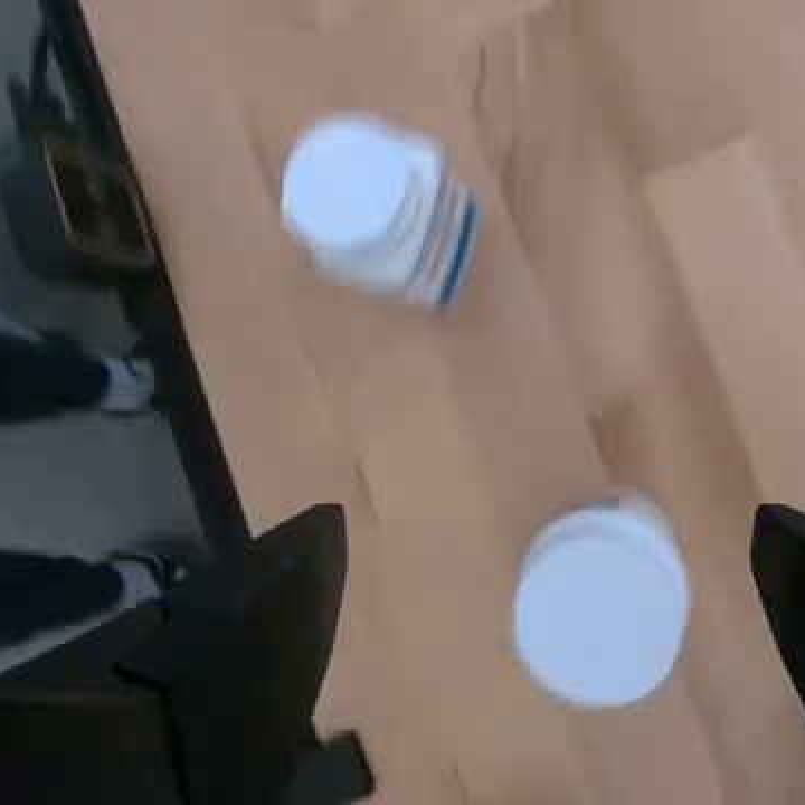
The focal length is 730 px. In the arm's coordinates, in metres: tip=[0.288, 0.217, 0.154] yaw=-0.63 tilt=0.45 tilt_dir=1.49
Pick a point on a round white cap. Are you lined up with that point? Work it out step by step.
Round white cap: at (604, 604)
Going straight down, the gripper lands at: (626, 468)
Gap right in the picture ≈ 0.000 m
Gap up in the picture ≈ -0.029 m
Picture right, in the arm's axes = (cos(yaw), sin(yaw)) = (cos(-0.63), sin(-0.63)) = (0.808, -0.589)
Picture up, in the arm's axes = (-sin(yaw), cos(yaw)) = (0.589, 0.808)
Move = gap right × picture right + gap up × picture up = 0.000 × (0.808, -0.589) + (-0.029) × (0.589, 0.808) = (-0.017, -0.023) m
Target = tip + move = (0.288, 0.217) + (-0.017, -0.023) = (0.271, 0.194) m
Length of the move = √((-0.017)² + (-0.023)²) = 0.029 m
Lined up (within 0.02 m)? 0.029 ≥ 0.02, so no
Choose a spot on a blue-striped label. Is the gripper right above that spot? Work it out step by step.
Blue-striped label: at (448, 242)
Going straight down, the gripper lands at: (626, 468)
Gap right in the picture ≈ -0.060 m
Gap up in the picture ≈ 0.081 m
Picture right, in the arm's axes = (cos(yaw), sin(yaw)) = (cos(-0.63), sin(-0.63)) = (0.808, -0.589)
Picture up, in the arm's axes = (-sin(yaw), cos(yaw)) = (0.589, 0.808)
Move = gap right × picture right + gap up × picture up = -0.060 × (0.808, -0.589) + 0.081 × (0.589, 0.808) = (-0.001, 0.101) m
Target = tip + move = (0.288, 0.217) + (-0.001, 0.101) = (0.287, 0.318) m
Length of the move = √((-0.001)² + 0.101²) = 0.101 m
Lined up (within 0.02 m)? 0.101 ≥ 0.02, so no
